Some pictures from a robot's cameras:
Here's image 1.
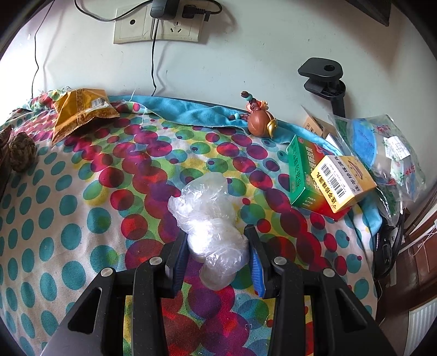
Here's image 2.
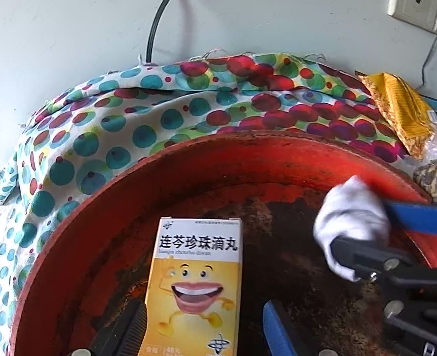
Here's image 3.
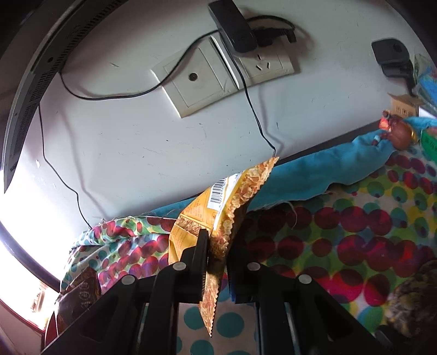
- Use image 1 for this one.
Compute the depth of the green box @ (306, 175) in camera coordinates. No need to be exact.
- About 161 millimeters
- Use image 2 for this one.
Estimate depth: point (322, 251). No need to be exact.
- About 173 millimeters
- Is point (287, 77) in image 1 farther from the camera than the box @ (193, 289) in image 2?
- Yes
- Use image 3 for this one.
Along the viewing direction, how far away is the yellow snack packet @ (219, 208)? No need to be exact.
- About 109 millimeters
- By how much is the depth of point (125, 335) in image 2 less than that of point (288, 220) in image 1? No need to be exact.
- 77 millimeters
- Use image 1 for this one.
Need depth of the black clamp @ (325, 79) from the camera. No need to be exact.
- About 181 millimeters
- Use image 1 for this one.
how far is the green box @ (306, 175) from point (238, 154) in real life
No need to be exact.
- About 87 millimeters
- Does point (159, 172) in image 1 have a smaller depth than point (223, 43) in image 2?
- Yes
